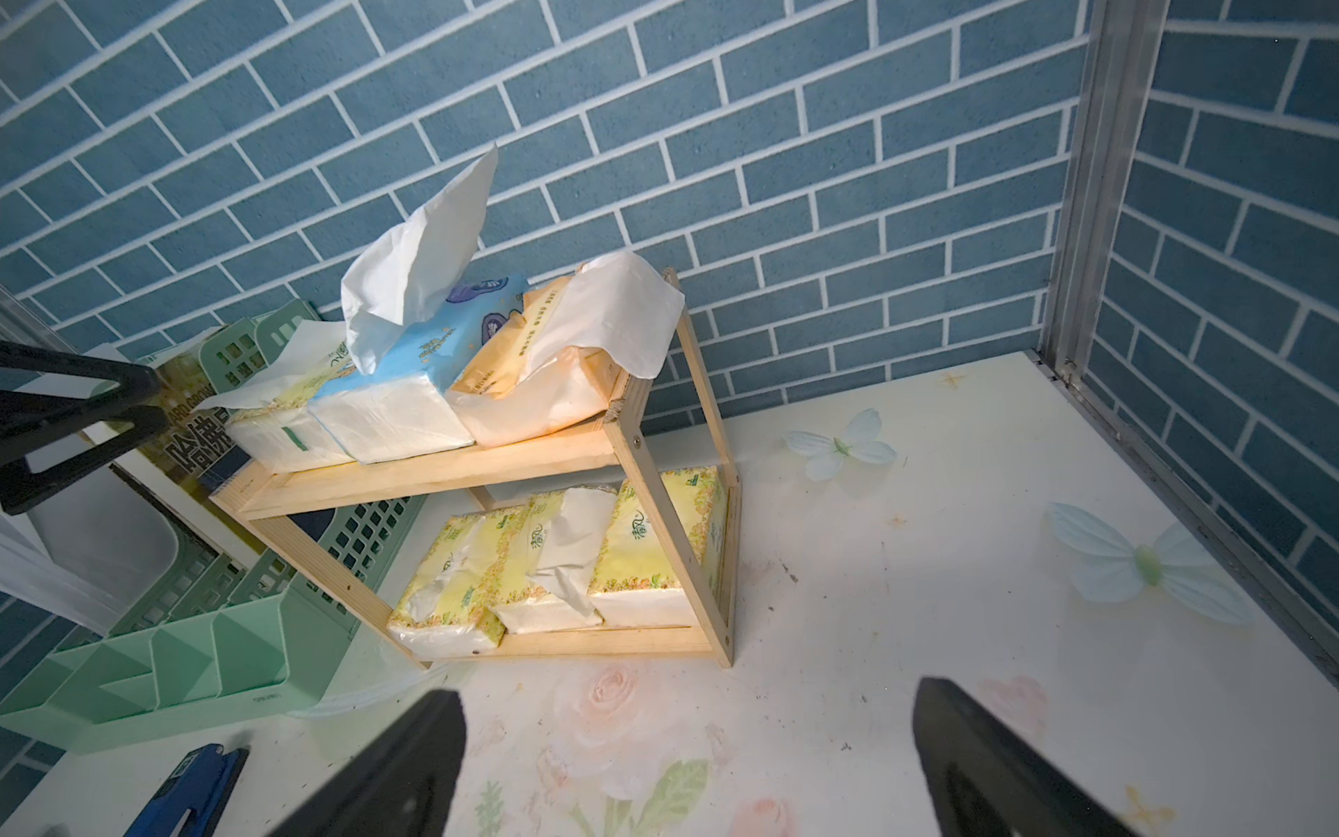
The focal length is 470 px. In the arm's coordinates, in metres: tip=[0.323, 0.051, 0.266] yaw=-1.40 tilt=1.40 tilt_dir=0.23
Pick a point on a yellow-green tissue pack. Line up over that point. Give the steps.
Yellow-green tissue pack: at (551, 562)
Going straight down, the gripper lands: below the picture
Error right in the picture ≈ -0.174 m
Error up in the picture ≈ 0.215 m
Picture right, in the arm's axes = (cos(yaw), sin(yaw)) = (cos(-1.40), sin(-1.40)) = (0.170, -0.985)
Picture up, in the arm's axes = (-sin(yaw), cos(yaw)) = (0.985, 0.170)
Move = error right · picture right + error up · picture up = -0.174 · (0.170, -0.985) + 0.215 · (0.985, 0.170) = (0.182, 0.208) m
Target = tip + move = (0.323, 0.051) + (0.182, 0.208) = (0.505, 0.259) m
Distance to move = √(0.182² + 0.208²) = 0.276 m
Lined up to begin with (within 0.02 m)? 0.276 ≥ 0.02, so no
